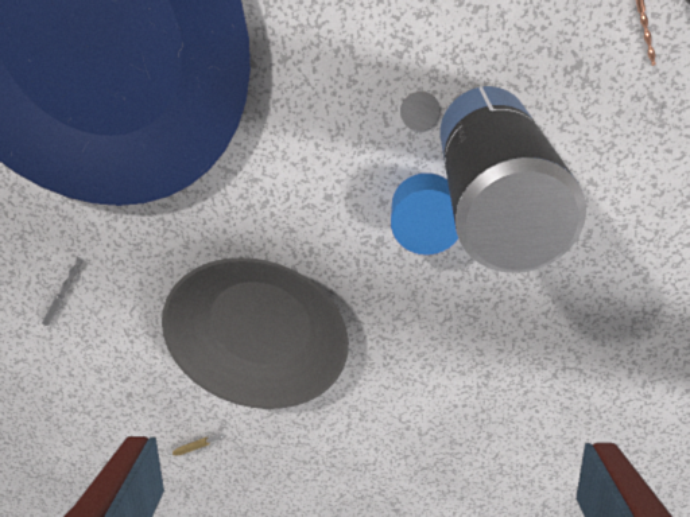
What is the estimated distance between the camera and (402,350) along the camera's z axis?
437mm

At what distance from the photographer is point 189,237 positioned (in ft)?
1.33

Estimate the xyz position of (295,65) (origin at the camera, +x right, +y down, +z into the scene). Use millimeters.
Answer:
(-30, -117, 336)

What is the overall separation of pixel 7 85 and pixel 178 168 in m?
0.12

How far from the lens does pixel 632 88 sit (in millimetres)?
325

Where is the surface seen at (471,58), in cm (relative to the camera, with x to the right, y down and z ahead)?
(7.4, -11.7, 32.5)

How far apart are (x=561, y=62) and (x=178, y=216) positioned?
269mm

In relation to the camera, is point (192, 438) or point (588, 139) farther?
point (192, 438)

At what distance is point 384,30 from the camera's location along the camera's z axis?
1.056 feet

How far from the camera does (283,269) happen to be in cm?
38.4

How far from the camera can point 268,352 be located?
446 millimetres

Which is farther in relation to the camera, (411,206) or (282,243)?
(282,243)

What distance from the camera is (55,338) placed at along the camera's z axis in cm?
46.6

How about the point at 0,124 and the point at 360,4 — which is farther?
the point at 0,124

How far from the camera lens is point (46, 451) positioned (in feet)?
1.77

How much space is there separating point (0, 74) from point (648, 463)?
1.874 feet

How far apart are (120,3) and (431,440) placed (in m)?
0.40
